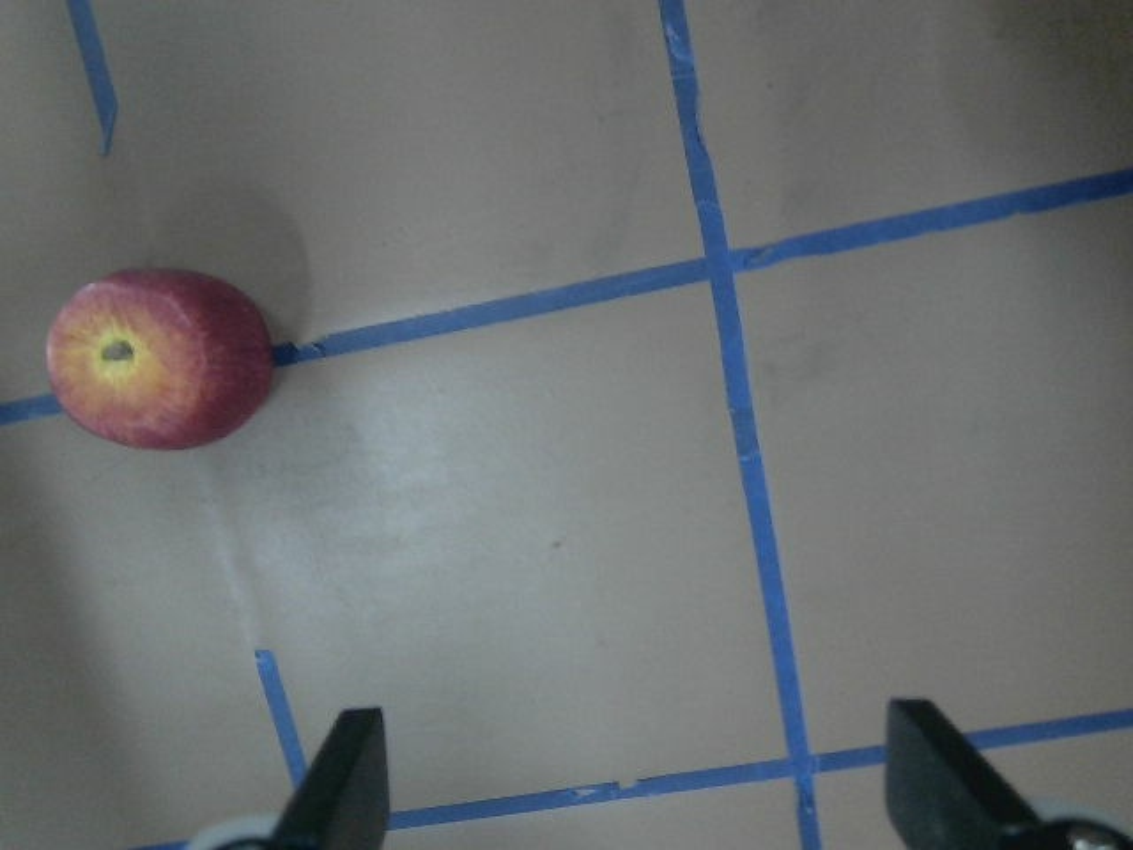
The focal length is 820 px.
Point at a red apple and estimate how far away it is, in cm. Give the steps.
Location: (160, 353)
Opposite edges: (159, 270), (159, 447)
Apparent size = 447 - 270 = 177 px
Physical size ~ 6.9 cm
Distance from the camera = focal length * physical size / apparent size = 820 * 6.9 / 177 = 32.0 cm
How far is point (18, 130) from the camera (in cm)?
35.5
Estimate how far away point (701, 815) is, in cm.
40.4
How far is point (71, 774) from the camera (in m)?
0.42
